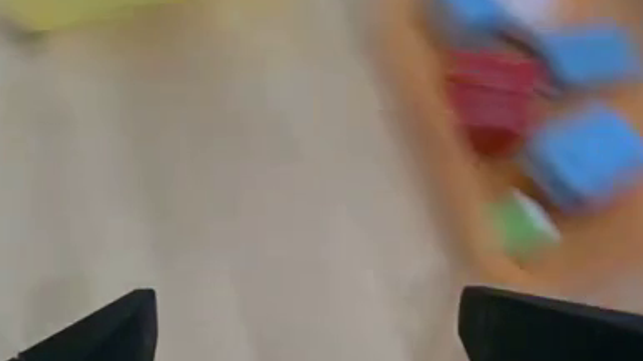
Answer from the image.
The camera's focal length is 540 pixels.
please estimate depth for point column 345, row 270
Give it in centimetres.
roughly 36.3 centimetres
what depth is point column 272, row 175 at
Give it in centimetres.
roughly 38.9 centimetres
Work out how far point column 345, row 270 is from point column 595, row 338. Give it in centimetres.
roughly 28.9 centimetres
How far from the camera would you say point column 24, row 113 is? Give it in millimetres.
roughly 401 millimetres
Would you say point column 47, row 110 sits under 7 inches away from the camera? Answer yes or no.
no
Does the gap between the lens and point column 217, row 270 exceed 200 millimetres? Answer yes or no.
yes
